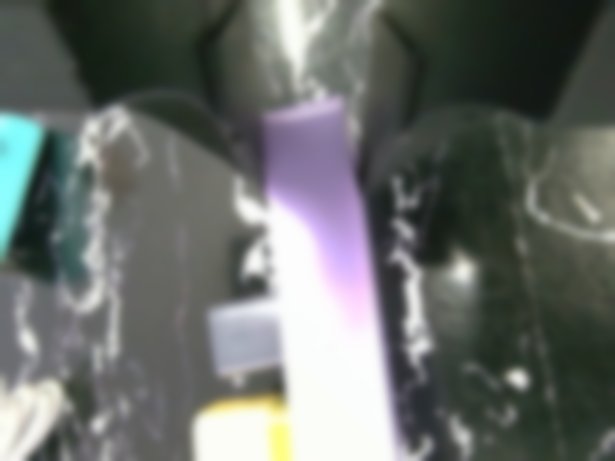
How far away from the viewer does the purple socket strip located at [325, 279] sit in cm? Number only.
11.6

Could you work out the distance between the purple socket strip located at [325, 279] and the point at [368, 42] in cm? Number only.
12.7

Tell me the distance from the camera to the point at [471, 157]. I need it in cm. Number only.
15.1

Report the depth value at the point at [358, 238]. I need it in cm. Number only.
11.7

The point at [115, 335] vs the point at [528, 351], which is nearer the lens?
point at [528, 351]

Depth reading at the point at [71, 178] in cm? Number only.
28.8

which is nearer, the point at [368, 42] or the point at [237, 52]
point at [237, 52]

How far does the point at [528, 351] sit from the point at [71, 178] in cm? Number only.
31.5

